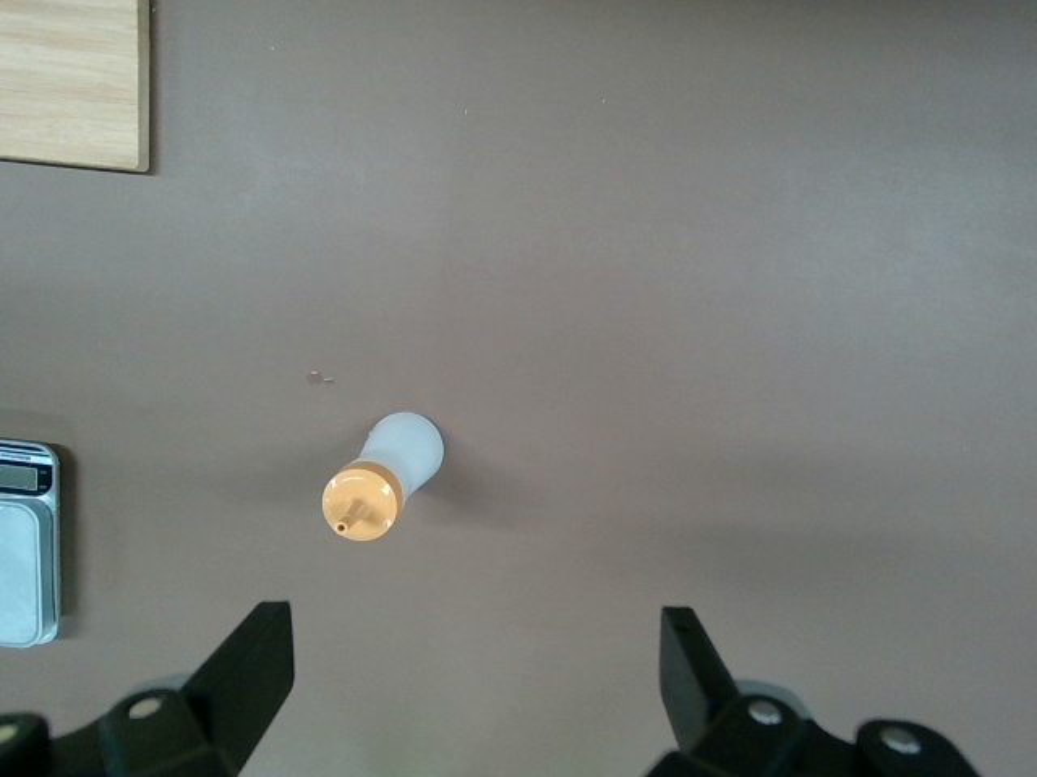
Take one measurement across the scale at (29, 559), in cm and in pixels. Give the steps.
Actual size ≈ 19.7 cm
Opposite edges: (29, 442), (29, 646)
Apparent size = 646 - 442 = 204 px
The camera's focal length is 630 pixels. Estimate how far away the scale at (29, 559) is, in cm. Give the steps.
Distance = focal length × actual size / apparent size = 630 × 19.7 / 204 = 60.8 cm
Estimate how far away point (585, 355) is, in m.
0.574
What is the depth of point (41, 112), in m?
0.533
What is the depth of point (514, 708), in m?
0.635
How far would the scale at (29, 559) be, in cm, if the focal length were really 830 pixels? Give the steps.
Distance = focal length × actual size / apparent size = 830 × 19.7 / 204 = 80.2 cm
